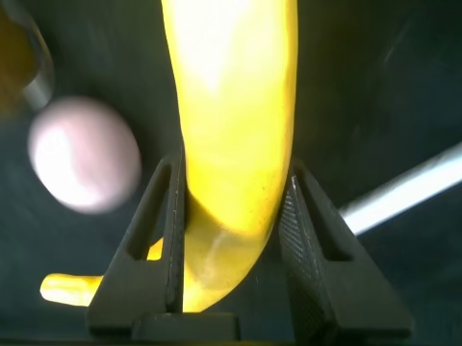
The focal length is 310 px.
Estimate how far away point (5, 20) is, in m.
0.181
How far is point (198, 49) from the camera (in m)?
0.077
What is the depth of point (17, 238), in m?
0.282
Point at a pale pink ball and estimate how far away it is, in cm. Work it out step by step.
Position in the image: (83, 145)
Endpoints: (44, 185), (125, 125)
Size in pixels = √((125 - 44)² + (185 - 125)²) = 101 px
True size ≈ 6.5 cm
Depth = focal length · true size / size in pixels = 310 · 6.5 / 101 = 20.0 cm
